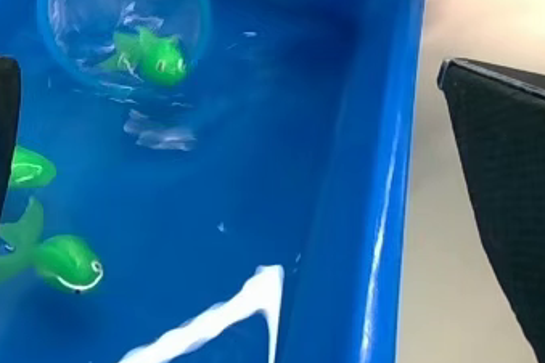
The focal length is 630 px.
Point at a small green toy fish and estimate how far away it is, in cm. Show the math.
Position in the image: (150, 55)
Opposite edges: (115, 45), (186, 65)
Size in the image = sqrt((186 - 115)^2 + (65 - 45)^2) = 74 px
Actual size ≈ 3.3 cm
Depth = focal length * actual size / size in the image = 630 * 3.3 / 74 = 28.1 cm
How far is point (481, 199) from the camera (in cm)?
8.8
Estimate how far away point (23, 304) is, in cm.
19.2
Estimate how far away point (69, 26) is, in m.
0.267
